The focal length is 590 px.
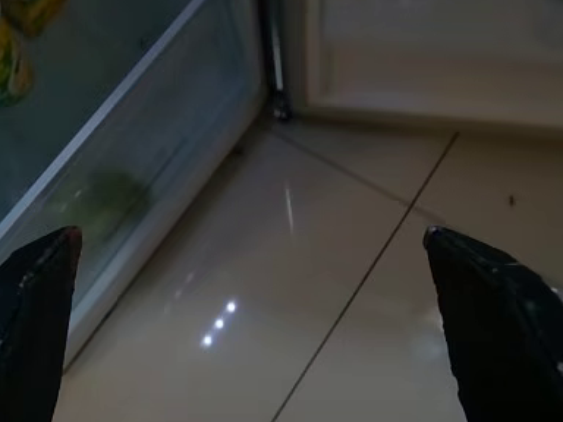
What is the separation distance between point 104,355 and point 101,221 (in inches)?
6.95

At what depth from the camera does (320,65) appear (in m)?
0.59

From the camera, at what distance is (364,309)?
650mm

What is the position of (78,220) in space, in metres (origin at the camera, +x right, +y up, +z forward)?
(-0.187, -0.009, 0.521)

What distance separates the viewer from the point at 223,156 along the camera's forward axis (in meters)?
0.69

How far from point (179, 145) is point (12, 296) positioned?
22.13 inches

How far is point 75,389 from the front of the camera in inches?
25.16

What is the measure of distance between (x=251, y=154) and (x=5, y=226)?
1.183 feet

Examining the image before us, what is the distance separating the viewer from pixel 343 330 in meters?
0.65

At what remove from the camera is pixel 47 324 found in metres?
0.08

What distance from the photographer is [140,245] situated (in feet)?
2.07

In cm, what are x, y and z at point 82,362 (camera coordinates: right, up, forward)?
(-22.6, -17.3, 65.0)

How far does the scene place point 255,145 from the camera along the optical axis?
0.73 m

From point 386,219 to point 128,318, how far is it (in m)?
0.32

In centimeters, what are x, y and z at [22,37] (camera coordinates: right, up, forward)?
(-21.8, 14.6, 46.2)

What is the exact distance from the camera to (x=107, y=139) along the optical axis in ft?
1.56

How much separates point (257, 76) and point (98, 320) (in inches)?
12.90
